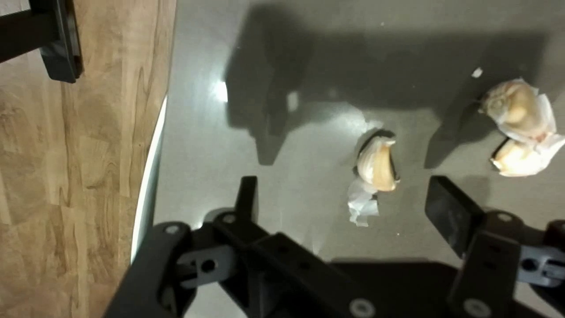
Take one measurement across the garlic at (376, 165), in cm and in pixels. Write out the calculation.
Actual size ≈ 2.9 cm
Opposite edges: (374, 136), (379, 190)
Apparent size = sqrt((379 - 374)^2 + (190 - 136)^2) = 54 px
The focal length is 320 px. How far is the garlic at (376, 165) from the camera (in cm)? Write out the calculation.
Depth = focal length * actual size / apparent size = 320 * 2.9 / 54 = 17.2 cm
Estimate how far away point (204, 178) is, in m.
0.188
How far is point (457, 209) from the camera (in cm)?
13.4
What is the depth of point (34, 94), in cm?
116.5
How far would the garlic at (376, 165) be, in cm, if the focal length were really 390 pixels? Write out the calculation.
Depth = focal length * actual size / apparent size = 390 * 2.9 / 54 = 20.9 cm
